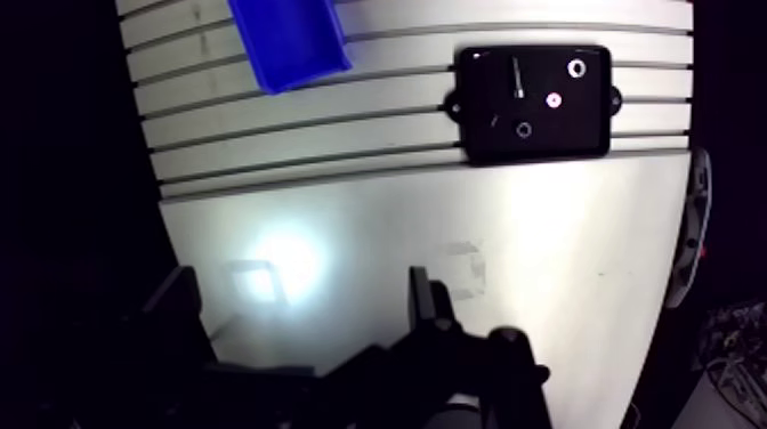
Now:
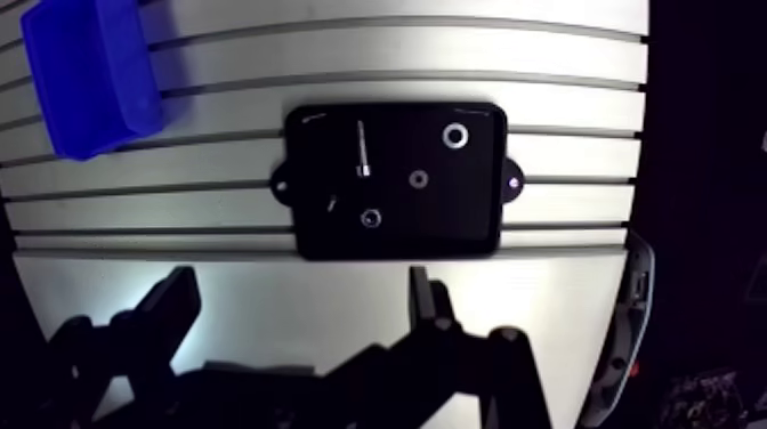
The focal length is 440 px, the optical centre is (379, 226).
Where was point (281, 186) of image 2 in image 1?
[455, 108]
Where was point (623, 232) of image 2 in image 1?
[686, 138]
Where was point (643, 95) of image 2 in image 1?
[691, 38]
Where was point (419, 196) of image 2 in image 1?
[555, 113]
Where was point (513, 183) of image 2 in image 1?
[615, 101]
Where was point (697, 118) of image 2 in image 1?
[711, 65]
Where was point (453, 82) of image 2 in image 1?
[572, 30]
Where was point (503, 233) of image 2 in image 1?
[612, 139]
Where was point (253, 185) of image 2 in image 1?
[427, 110]
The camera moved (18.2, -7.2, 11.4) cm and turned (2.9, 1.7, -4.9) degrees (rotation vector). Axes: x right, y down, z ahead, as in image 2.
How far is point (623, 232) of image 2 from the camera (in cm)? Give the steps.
Same point in image 1: (686, 138)
Lens distortion: too large to triangulate
Estimated depth ≈ 42.9 cm
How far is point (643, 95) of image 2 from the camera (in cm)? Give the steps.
Same point in image 1: (691, 38)
Lens distortion: too large to triangulate
Estimated depth ≈ 36.9 cm
